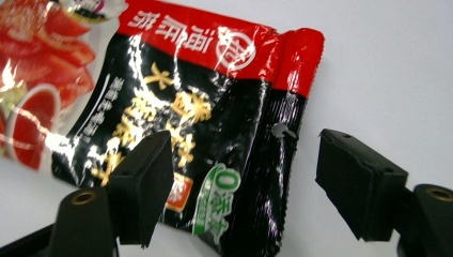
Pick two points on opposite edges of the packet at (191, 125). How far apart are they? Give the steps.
Real span ≈ 13.8 cm
Opposite edges: (52, 95), (295, 148)
Span in pixels = sqrt((295 - 52)^2 + (148 - 95)^2) = 249 px
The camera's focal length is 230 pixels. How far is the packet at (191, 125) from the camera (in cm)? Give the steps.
Distance = focal length * real span / span in pixels = 230 * 13.8 / 249 = 12.7 cm
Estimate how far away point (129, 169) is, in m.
0.067
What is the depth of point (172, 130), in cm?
13.0
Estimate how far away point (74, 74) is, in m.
0.133
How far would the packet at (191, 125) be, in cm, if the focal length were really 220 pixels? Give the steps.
Distance = focal length * real span / span in pixels = 220 * 13.8 / 249 = 12.2 cm
